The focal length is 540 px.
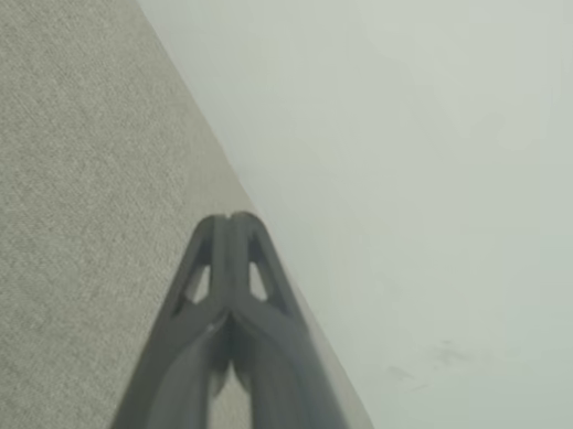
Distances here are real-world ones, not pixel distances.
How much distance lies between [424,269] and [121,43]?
0.584 m

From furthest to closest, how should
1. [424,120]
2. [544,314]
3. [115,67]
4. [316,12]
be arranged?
[544,314], [424,120], [316,12], [115,67]

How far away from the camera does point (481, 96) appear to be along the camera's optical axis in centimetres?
63.3

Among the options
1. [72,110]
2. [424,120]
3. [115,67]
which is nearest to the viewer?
[72,110]

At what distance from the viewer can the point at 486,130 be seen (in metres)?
0.660

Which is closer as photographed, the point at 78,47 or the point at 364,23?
the point at 78,47

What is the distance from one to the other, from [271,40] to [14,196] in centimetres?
43.8

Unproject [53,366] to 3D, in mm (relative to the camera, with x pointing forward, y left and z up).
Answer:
(204, 89, -58)

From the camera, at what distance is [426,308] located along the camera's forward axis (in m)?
0.848

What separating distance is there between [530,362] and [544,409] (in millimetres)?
144

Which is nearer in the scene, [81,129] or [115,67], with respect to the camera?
[81,129]

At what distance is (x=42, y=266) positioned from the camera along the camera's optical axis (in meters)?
0.211

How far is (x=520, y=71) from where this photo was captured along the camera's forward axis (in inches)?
24.19

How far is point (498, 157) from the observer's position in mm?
682

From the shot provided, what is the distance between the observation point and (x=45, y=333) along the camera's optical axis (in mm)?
203

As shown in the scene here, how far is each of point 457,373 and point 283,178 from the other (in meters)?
0.493

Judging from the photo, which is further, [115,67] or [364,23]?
[364,23]

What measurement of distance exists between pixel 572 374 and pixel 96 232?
93.4cm

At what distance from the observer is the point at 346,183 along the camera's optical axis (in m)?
0.709

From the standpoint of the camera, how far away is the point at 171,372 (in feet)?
0.227

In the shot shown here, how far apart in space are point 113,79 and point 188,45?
31.1 cm

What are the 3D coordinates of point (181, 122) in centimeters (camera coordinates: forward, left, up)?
(38.1, 7.5, 6.6)

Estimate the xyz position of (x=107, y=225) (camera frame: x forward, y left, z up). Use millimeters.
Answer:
(258, 86, -5)
